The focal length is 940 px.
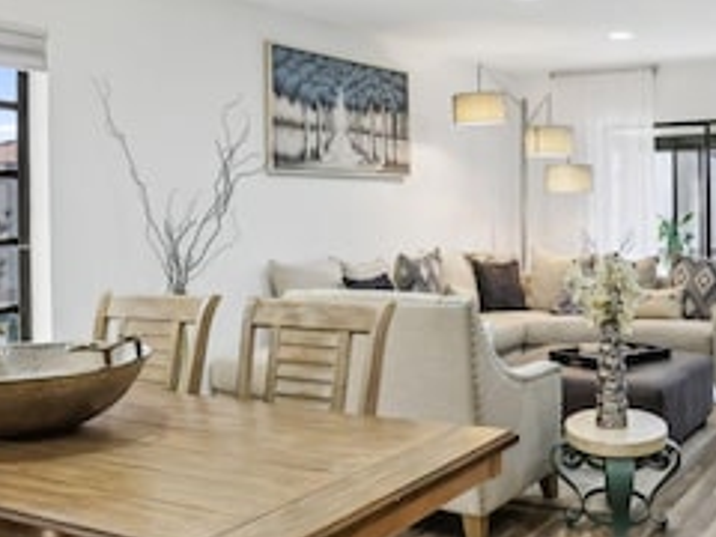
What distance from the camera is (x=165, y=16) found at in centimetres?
484

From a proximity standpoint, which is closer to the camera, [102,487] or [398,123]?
[102,487]

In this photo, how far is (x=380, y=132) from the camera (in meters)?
6.59

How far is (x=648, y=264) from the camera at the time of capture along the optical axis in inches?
265

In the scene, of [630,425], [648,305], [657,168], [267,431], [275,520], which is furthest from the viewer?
[657,168]

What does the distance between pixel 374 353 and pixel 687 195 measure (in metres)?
5.90

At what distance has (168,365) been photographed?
2.95m

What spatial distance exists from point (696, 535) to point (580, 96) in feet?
16.8

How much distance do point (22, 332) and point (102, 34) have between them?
1.42 meters

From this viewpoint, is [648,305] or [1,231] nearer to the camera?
[1,231]

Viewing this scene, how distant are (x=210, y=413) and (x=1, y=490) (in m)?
0.68

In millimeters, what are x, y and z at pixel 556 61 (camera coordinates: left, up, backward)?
(-1640, 1717, -7481)

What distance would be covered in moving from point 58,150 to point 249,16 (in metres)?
1.56

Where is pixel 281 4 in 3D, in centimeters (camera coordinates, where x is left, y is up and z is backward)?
(43, 154, -539)

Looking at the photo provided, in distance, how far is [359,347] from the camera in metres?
3.54

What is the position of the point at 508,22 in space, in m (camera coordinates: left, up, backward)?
(-0.97, 1.58, -5.82)

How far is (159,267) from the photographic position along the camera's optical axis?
4.87 meters

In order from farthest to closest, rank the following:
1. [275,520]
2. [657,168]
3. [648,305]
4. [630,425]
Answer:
[657,168] → [648,305] → [630,425] → [275,520]

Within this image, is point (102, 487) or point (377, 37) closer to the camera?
point (102, 487)

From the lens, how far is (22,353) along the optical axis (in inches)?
105

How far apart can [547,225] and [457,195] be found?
4.04 ft

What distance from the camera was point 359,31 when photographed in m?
6.28

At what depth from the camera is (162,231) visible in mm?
4874
